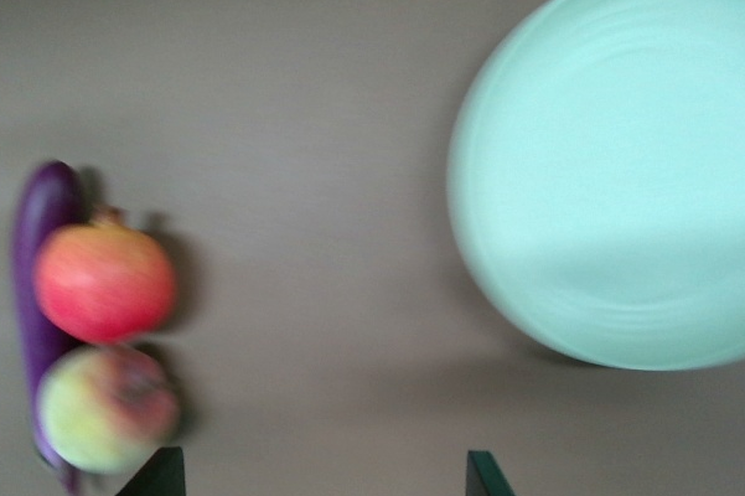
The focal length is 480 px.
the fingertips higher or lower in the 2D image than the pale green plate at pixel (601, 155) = Lower.
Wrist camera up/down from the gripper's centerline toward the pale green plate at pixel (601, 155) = Up.
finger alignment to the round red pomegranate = 15 centimetres to the left; 5 centimetres up.
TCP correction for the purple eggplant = 20 centimetres to the left; 10 centimetres up.
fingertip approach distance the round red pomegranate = 14 centimetres.
